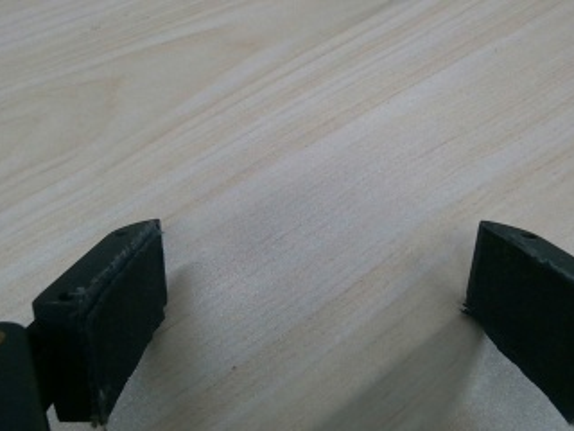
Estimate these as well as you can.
Measured from the camera, the surface at (307, 404) is 10 centimeters away.
Measured from the camera, the surface at (361, 252) is 12 centimeters away.
Measured from the camera, the surface at (323, 266) is 12 centimeters away.
Measured from the camera, the surface at (11, 331) is 6 centimeters away.
Measured from the camera, the surface at (470, 306) is 10 centimeters away.
